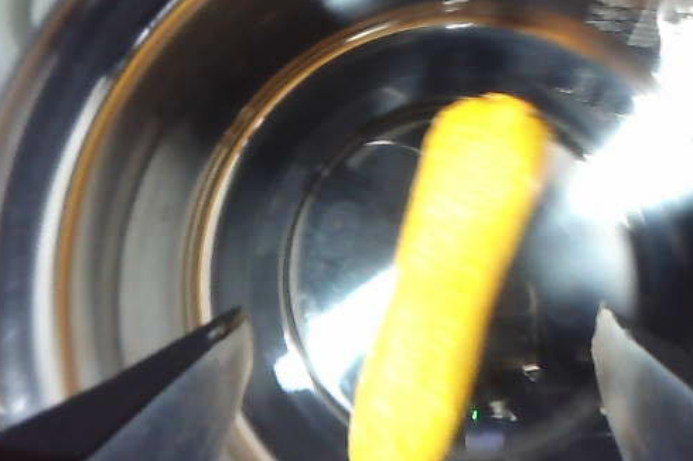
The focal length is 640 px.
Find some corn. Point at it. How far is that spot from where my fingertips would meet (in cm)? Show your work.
Where the fingertips would meet: pixel (422, 323), depth: about 13.4 cm
Corn: pixel (475, 187), depth: about 19.6 cm
Ahead = object depth - fingertip depth = 19.6 - 13.4 = 6.2 cm
Right of the fingertips: about 1.6 cm
Down from the fingertips: about -3.0 cm
Straight-line distance = sqrt(ahead^2 + right^2 + down^2) = sqrt(6.2^2 + 1.6^2 + (-3.0)^2) = 7.1 cm
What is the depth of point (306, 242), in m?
0.267
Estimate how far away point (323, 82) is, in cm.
25.0
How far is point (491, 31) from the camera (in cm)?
24.2
